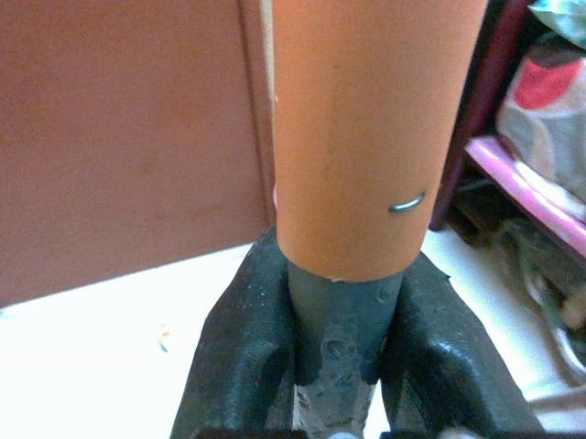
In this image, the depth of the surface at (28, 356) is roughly 0.88 m.
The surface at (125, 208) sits 0.88 m from the camera.
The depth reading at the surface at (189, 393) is 0.06 m.
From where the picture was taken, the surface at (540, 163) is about 0.74 m away.
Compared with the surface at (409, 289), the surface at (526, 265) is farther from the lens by 0.82 m.
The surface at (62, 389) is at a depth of 0.83 m.
